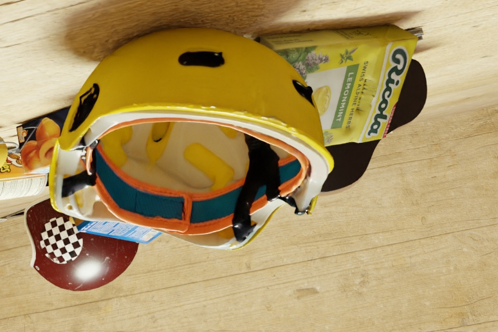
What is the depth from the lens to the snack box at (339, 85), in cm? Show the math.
Edges: (257, 37), (420, 37)
Physical size parallel to the image plane ≈ 16.1 cm
Size in pixels = 420 - 257 = 163 px
Focal length ≈ 590 px
Distance = focal length × physical size / size in pixels = 590 × 16.1 / 163 = 58.3 cm
